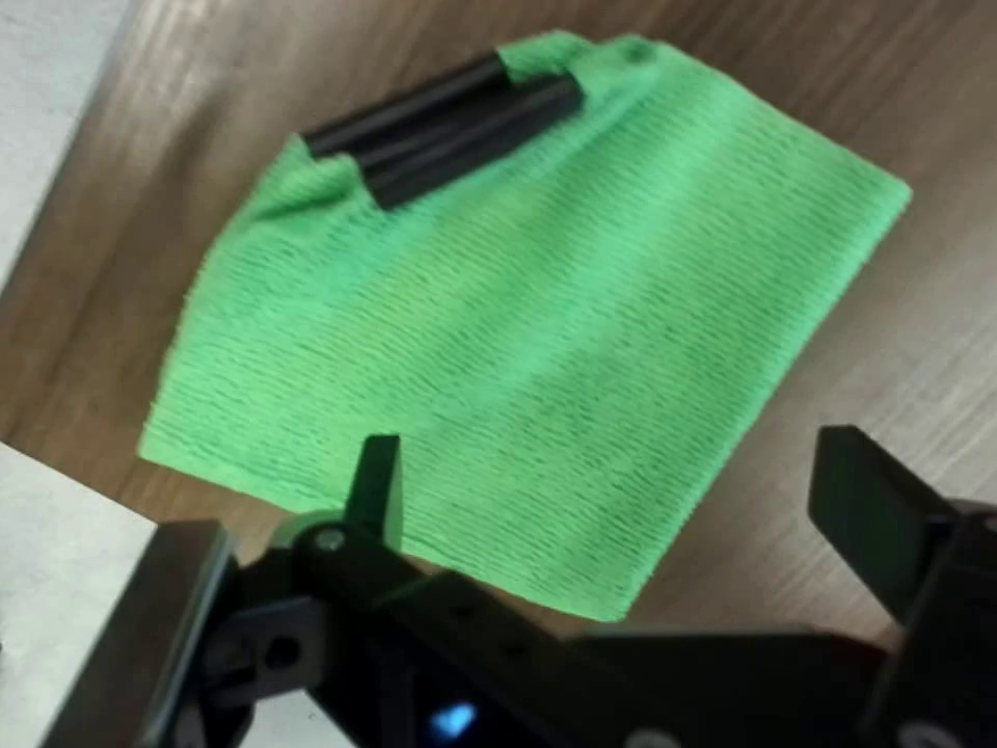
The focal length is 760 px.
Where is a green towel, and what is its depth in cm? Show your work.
Position in the image: (553, 320)
Opposite edges: (271, 168), (733, 446)
Span in pixels = √((733 − 271)² + (446 − 168)²) = 539 px
Real span ≈ 14.9 cm
Distance from the camera = focal length × real span ÷ span in pixels = 760 × 14.9 ÷ 539 = 21.0 cm
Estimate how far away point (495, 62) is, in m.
0.180
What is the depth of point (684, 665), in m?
0.091
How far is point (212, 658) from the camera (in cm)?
9.5
